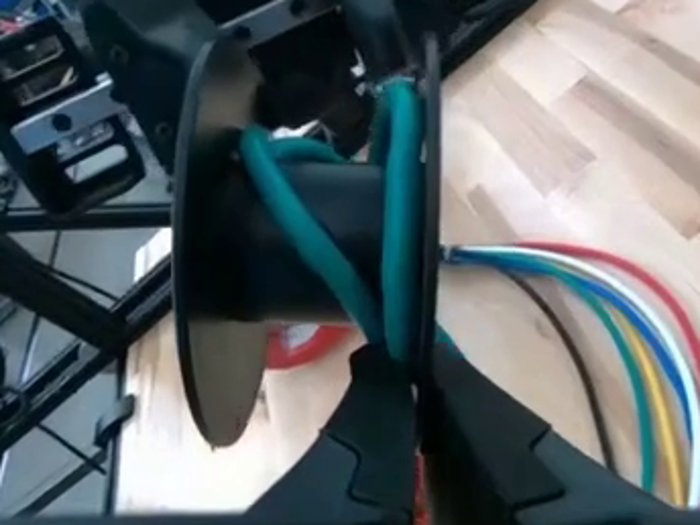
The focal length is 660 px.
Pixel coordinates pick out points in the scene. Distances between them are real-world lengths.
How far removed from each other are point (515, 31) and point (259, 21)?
1.508 feet

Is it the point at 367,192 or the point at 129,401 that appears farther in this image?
the point at 129,401

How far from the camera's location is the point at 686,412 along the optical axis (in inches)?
12.20

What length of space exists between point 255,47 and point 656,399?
0.255 m

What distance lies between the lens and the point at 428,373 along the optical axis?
9.1cm

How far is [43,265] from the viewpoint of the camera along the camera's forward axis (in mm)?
681

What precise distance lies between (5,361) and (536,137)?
10.969 ft

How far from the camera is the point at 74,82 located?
8.07 inches

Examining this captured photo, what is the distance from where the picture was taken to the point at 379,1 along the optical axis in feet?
0.488

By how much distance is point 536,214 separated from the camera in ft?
1.489

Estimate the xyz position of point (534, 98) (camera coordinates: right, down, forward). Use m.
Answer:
(0.147, -0.131, 0.527)

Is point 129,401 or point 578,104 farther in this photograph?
point 129,401

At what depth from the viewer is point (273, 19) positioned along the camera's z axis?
0.200 meters

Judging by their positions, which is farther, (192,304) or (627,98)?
(627,98)

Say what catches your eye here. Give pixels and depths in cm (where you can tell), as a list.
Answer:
- dark reel (253, 253): 10.8 cm
- cord (401, 310)

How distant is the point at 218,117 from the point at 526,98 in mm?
473

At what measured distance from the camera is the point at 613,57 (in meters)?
0.495

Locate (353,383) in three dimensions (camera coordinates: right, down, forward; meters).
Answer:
(0.000, 0.016, 0.088)
